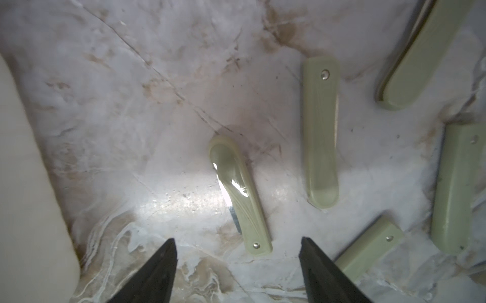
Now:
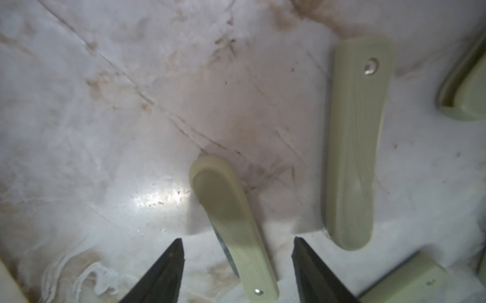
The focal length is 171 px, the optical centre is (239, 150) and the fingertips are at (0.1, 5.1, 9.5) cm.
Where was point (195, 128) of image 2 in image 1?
[211, 117]
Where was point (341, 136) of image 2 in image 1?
[310, 121]
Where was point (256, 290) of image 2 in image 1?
[254, 244]
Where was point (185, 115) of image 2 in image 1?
[206, 107]
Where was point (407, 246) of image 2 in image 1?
[371, 211]
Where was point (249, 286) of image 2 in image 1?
[249, 241]
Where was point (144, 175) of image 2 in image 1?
[174, 151]
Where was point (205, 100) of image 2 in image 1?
[219, 97]
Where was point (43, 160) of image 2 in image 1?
[106, 139]
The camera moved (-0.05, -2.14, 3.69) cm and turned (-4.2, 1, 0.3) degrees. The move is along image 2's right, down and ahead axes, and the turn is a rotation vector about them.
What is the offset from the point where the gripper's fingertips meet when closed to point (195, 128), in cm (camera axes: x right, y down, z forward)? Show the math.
In image 1: (211, 117)
Lens distortion: small
With the camera's turn undone = (211, 117) rotated by (4.2, -1, -0.3) degrees = (207, 104)
Disparity in y = 104 - 128 = -24 px
Pixels from centre = 104 - 150 = -46 px
Depth = (focal length · move down - pixels from centre · move ahead) / disparity = (171 · (-2.14) - (-46) · 3.69) / (-24) = (-365.94 - (-169.74)) / (-24) = -196.2 / (-24) = 8.2 cm
Right of the camera = (x - centre x) · depth / focal length = (195 - 239) · 8.2 / 171 = -2.1 cm
Down from the camera = (y - centre y) · depth / focal length = (128 - 150) · 8.2 / 171 = -1.1 cm
From the fingertips = (right, down, depth) - fingertips = (-2.1, -1.1, 8.2) - (0.1, 5.1, 9.5) = (-2.2, -6.2, -1.3) cm
Is that point where the fingertips would close? no
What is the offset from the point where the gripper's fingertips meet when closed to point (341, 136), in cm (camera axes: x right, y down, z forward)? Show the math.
In image 1: (310, 121)
Lens distortion: small
With the camera's turn undone = (310, 121) rotated by (4.2, -1, -0.3) degrees = (307, 108)
Disparity in x = 307 - 341 = -34 px
Pixels from centre = 307 - 239 = 68 px
Depth = (focal length · move right - pixels from centre · move ahead) / disparity = (171 · (-0.05) - 68 · 3.69) / (-34) = (-8.55 - 250.92) / (-34) = -259.47 / (-34) = 7.6 cm
Right of the camera = (x - centre x) · depth / focal length = (341 - 239) · 7.6 / 171 = 4.5 cm
Down from the camera = (y - centre y) · depth / focal length = (136 - 150) · 7.6 / 171 = -0.6 cm
From the fingertips = (right, down, depth) - fingertips = (4.5, -0.6, 7.6) - (0.1, 5.1, 9.5) = (4.4, -5.7, -1.9) cm
Is that point where the fingertips would close? no
